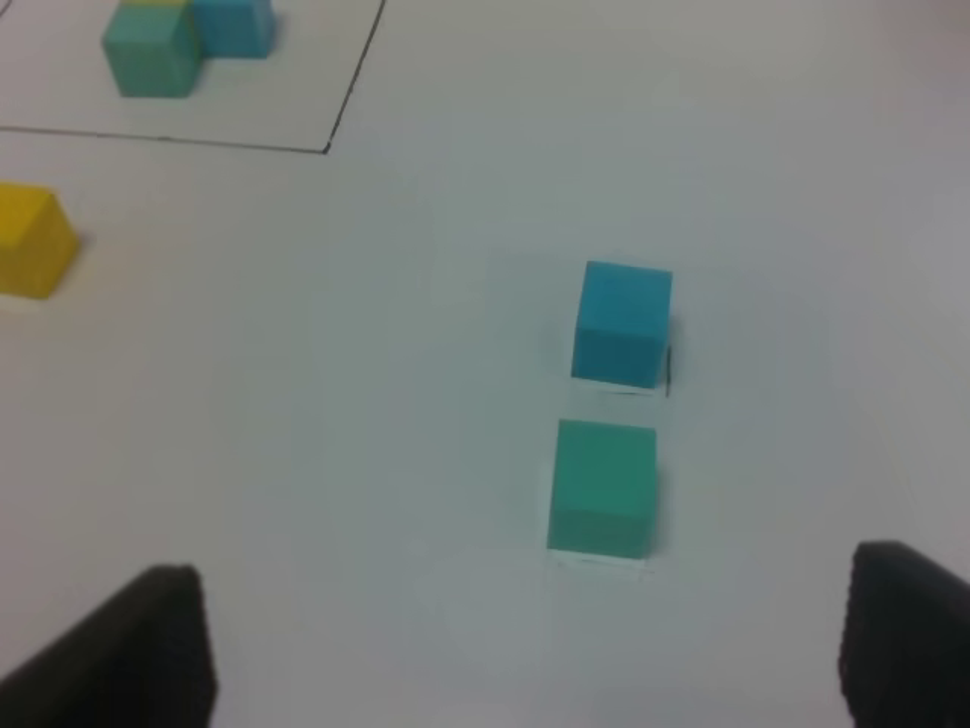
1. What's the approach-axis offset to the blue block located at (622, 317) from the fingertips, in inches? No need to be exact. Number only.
11
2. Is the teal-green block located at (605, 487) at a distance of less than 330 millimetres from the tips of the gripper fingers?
Yes
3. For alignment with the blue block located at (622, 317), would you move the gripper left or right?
right
